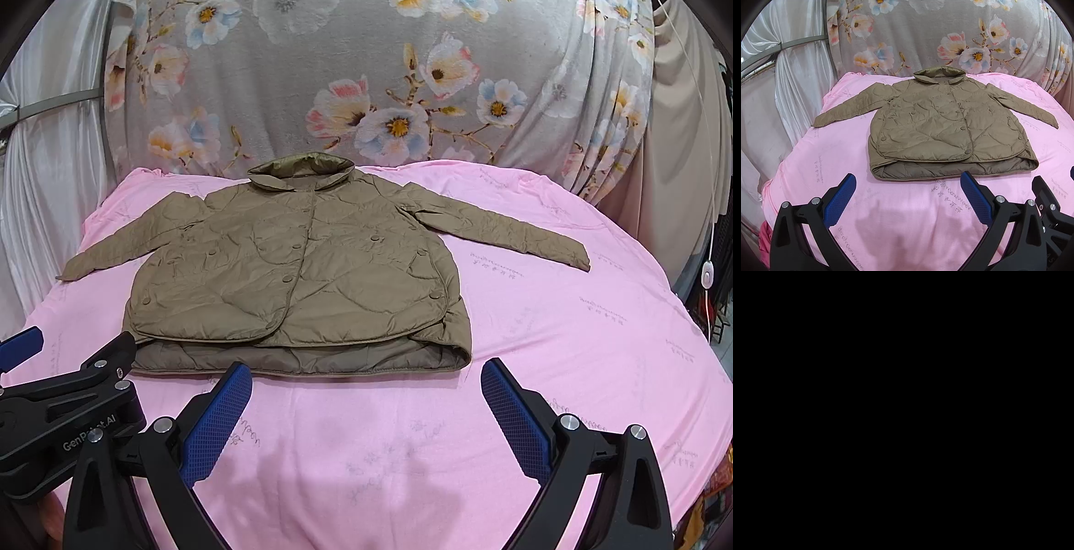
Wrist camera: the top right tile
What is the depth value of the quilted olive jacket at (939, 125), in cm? about 35 cm
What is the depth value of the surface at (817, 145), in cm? about 39 cm
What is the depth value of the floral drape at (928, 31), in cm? about 52 cm
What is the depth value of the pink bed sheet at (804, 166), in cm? about 31 cm
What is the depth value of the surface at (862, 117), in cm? about 48 cm
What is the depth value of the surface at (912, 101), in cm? about 48 cm
